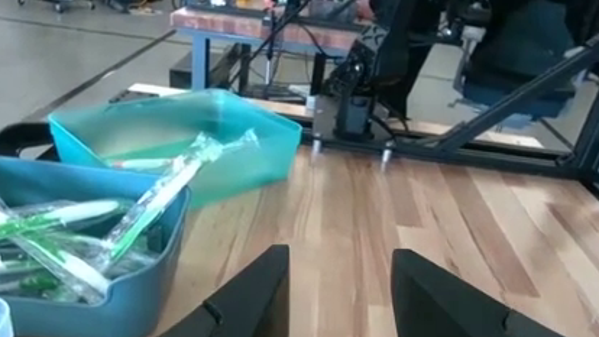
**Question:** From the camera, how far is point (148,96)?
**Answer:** about 0.809 meters

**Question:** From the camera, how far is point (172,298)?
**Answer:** about 0.396 meters

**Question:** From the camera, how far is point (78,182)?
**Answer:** about 0.420 meters

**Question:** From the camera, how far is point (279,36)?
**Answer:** about 1.768 meters

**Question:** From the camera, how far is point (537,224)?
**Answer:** about 0.586 meters

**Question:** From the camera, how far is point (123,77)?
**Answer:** about 3.758 meters

